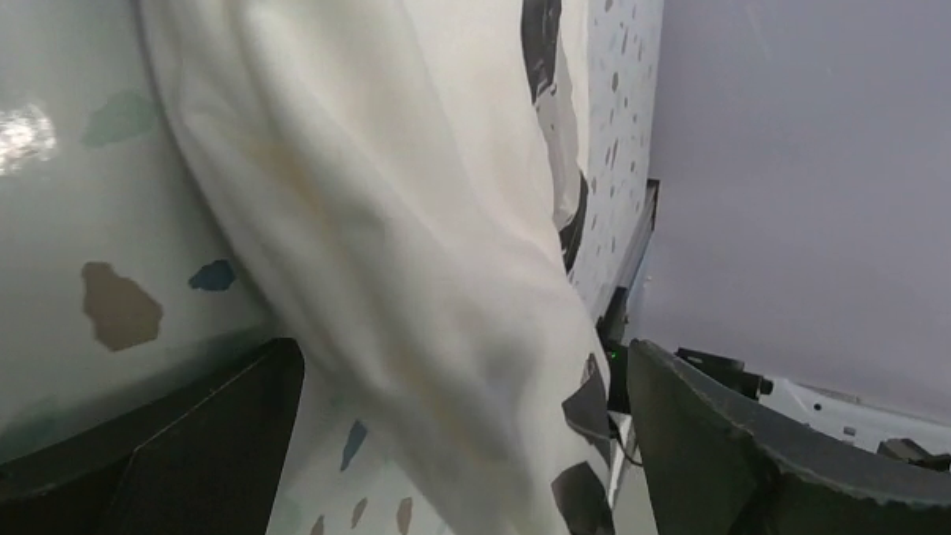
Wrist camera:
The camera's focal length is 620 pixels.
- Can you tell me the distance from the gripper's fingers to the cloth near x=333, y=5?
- 82 millimetres from the fingertips.
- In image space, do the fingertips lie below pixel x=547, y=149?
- Yes.
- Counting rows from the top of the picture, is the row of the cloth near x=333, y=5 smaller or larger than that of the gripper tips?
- The row number is smaller for the cloth near x=333, y=5.
